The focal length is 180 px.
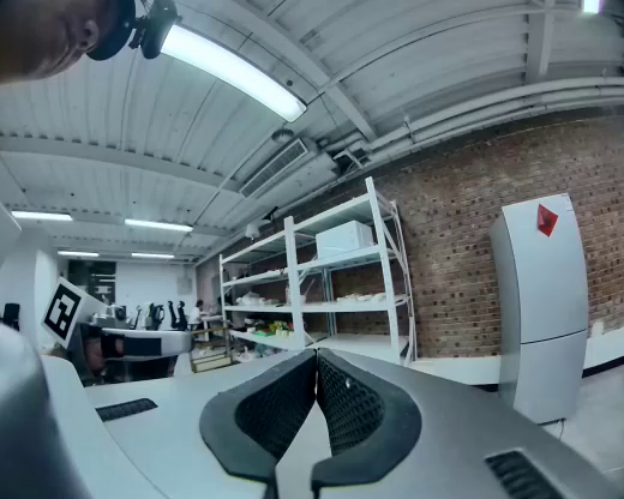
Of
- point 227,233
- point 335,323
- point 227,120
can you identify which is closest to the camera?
point 227,120

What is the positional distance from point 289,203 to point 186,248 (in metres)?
4.436

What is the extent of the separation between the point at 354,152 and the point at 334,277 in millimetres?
1581

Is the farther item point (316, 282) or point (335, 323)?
point (316, 282)

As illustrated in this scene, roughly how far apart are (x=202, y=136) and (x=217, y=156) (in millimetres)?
380

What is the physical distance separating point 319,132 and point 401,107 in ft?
3.140

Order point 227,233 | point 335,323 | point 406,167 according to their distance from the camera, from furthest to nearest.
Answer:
point 227,233, point 335,323, point 406,167

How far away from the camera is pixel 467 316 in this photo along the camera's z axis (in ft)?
4.268

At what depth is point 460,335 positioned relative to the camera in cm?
131.0

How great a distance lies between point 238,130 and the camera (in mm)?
1747

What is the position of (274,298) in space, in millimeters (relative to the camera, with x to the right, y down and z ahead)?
(-687, 878, 3162)

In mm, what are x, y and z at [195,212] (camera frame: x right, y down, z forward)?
(-2443, -793, 3398)

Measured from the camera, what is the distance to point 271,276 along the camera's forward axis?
2.157 m

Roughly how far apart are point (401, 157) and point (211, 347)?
515.2 cm

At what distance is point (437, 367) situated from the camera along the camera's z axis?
1361 mm

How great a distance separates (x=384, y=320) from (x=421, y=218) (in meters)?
1.168

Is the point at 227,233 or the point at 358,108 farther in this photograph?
the point at 227,233

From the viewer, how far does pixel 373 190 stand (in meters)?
1.361

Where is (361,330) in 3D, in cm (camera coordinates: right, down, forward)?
(59.6, 96.3, 199.1)

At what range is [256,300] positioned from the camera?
291.0 centimetres

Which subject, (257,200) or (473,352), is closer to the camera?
(473,352)

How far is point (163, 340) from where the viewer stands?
150 mm

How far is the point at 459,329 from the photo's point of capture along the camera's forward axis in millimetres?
1327
